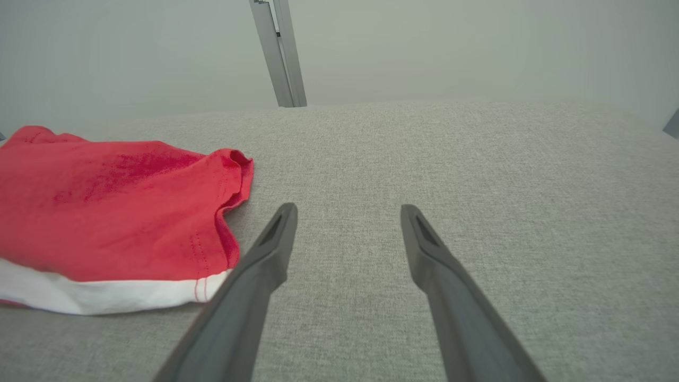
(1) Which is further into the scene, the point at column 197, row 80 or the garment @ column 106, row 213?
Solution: the point at column 197, row 80
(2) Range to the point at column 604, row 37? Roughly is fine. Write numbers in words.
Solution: fifty-one centimetres
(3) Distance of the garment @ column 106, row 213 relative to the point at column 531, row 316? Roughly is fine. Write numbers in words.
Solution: twenty-seven centimetres
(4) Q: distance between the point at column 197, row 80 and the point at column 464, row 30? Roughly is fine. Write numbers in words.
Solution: sixty-two centimetres
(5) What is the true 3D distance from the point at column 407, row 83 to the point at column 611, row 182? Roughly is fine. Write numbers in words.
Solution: forty-seven centimetres
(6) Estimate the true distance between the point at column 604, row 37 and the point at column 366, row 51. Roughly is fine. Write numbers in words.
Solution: forty-nine centimetres
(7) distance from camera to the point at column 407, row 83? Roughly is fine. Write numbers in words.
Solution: sixty centimetres
